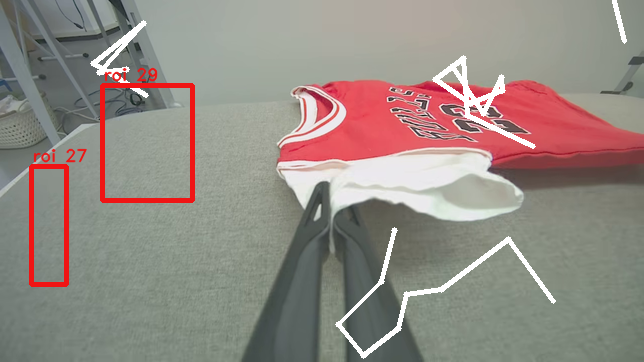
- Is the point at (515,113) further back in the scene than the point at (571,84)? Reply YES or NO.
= NO
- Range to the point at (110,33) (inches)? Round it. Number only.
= 86
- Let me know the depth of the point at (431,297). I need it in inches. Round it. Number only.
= 6
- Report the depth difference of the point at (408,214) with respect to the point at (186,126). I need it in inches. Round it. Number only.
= -5
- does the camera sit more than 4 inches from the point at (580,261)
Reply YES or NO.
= YES
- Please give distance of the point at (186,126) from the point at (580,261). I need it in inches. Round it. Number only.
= 17
